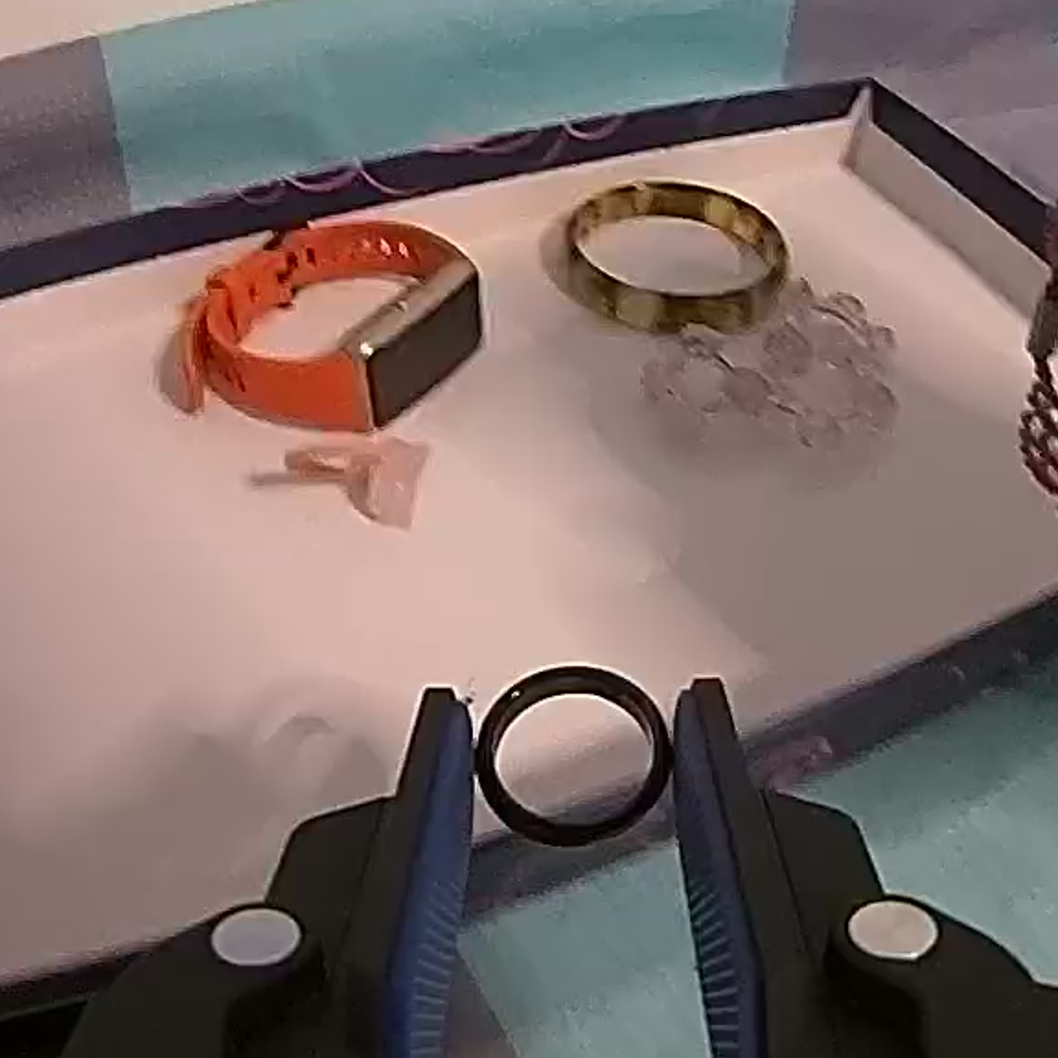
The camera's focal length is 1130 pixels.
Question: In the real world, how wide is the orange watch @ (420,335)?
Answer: About 7.0 cm.

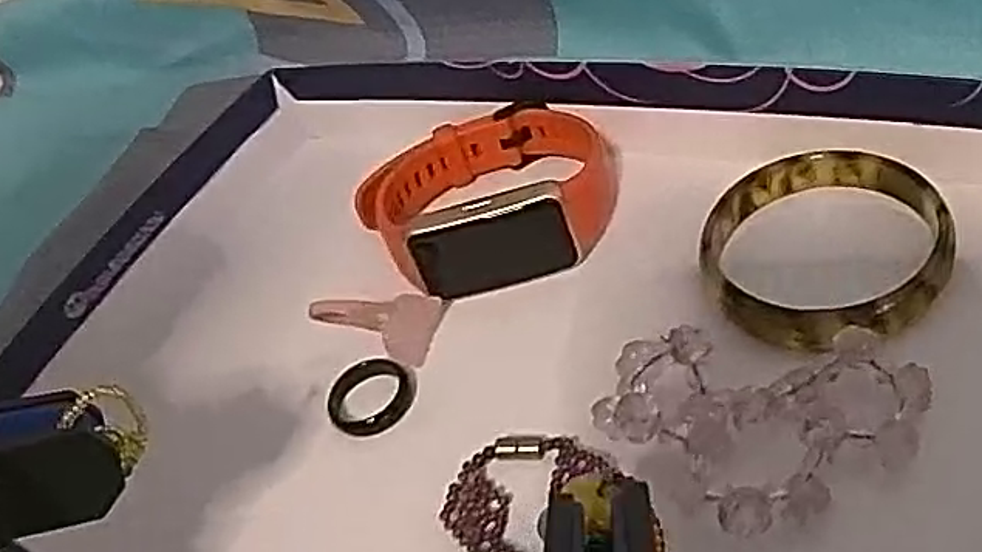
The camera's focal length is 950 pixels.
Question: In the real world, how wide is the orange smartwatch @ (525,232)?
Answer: About 6.4 cm.

